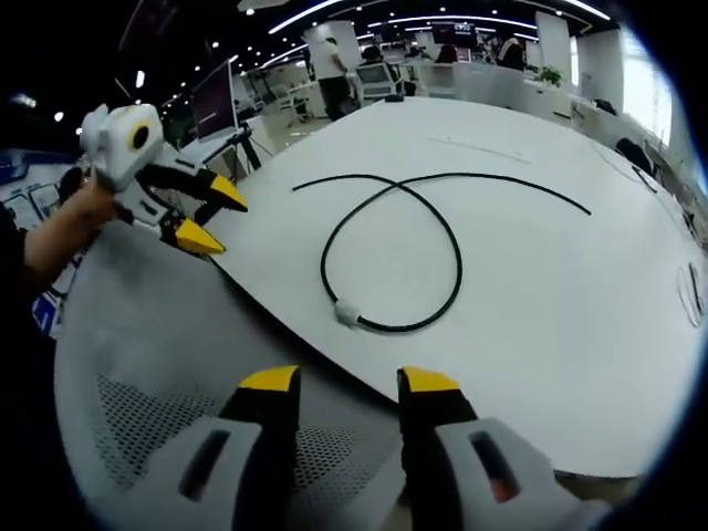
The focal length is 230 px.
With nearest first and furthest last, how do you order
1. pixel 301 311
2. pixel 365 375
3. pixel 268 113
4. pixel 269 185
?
1. pixel 365 375
2. pixel 301 311
3. pixel 269 185
4. pixel 268 113

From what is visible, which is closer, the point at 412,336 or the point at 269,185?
the point at 412,336

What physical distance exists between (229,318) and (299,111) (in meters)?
5.16

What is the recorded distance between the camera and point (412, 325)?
0.25 m

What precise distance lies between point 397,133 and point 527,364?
2.191ft

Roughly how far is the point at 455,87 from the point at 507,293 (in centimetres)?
142.7

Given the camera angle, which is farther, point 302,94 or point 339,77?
point 302,94

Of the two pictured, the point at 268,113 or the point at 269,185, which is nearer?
the point at 269,185

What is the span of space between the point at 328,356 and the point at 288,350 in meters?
0.06

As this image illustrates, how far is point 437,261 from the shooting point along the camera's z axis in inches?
11.67

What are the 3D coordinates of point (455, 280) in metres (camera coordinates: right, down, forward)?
(0.127, 0.015, 0.273)

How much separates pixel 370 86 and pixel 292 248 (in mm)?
3245

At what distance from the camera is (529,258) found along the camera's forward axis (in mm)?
260

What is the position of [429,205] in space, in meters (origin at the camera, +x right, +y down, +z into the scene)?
(0.126, -0.105, 0.363)

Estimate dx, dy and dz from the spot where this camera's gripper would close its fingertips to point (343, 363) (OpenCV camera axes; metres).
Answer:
(-0.015, 0.042, 0.115)

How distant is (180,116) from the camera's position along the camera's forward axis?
2416mm

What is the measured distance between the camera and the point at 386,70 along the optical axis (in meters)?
2.12

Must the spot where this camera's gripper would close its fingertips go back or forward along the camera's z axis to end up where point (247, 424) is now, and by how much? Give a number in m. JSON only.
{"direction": "back", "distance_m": 0.068}

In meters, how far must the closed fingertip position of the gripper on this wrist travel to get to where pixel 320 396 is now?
0.13

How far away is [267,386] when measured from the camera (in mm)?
85

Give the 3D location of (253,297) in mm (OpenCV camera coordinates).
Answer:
(-151, 43, 330)

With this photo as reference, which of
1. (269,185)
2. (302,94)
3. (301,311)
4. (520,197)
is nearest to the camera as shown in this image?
(301,311)

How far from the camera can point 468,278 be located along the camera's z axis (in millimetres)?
270

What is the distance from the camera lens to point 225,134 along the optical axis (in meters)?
0.56

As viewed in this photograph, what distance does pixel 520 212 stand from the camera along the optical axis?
31.5 centimetres

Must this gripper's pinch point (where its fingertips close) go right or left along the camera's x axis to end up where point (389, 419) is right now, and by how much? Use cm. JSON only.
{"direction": "right", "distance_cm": 3.1}

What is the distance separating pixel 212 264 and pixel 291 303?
0.23 m
